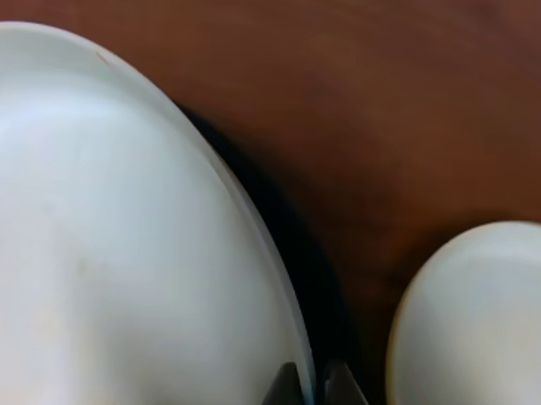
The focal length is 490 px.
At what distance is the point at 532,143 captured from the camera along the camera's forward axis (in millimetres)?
345

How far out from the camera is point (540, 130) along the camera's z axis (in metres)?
0.35

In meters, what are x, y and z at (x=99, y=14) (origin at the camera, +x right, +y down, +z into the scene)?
(-0.107, -0.117, 0.313)

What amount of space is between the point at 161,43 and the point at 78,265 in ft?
0.71

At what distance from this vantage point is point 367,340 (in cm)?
25.7

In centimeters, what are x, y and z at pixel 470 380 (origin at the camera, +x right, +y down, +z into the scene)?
(11.0, 9.8, 25.5)

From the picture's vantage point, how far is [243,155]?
29.0 cm

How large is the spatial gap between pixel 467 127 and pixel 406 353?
7.06 inches

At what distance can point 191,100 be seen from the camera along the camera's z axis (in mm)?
299

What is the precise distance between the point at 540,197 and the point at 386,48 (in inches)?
5.99

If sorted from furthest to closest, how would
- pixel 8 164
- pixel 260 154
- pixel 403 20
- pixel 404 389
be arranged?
pixel 403 20, pixel 260 154, pixel 404 389, pixel 8 164

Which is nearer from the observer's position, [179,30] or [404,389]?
[404,389]

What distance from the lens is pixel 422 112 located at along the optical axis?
334 millimetres

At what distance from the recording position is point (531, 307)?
0.28 meters

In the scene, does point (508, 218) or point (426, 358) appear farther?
point (508, 218)

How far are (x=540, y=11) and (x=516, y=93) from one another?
10.9 cm

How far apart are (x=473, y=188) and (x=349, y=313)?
0.420 ft

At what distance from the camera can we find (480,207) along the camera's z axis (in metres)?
0.31

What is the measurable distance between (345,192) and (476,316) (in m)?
0.10

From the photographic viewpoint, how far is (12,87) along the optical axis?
0.415 ft

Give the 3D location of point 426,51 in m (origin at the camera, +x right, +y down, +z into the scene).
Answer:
(0.118, -0.114, 0.361)

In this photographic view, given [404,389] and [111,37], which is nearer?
[404,389]

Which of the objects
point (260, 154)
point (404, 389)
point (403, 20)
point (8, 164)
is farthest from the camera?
point (403, 20)
